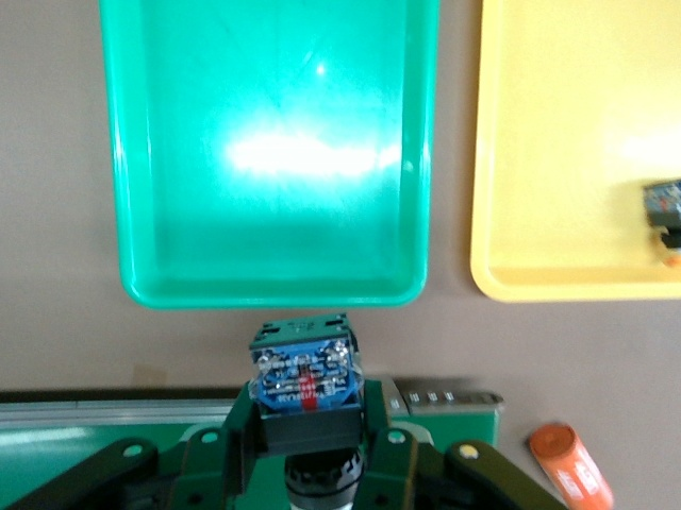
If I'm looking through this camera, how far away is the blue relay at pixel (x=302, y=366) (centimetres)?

around 13.9 cm

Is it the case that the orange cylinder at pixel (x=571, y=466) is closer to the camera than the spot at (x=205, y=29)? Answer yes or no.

no

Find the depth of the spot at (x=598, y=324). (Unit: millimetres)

around 400 mm

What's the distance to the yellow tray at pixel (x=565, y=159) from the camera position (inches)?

around 14.5 in

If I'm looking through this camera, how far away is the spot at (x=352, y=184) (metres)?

around 0.357 m

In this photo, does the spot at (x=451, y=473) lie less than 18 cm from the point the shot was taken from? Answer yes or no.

yes

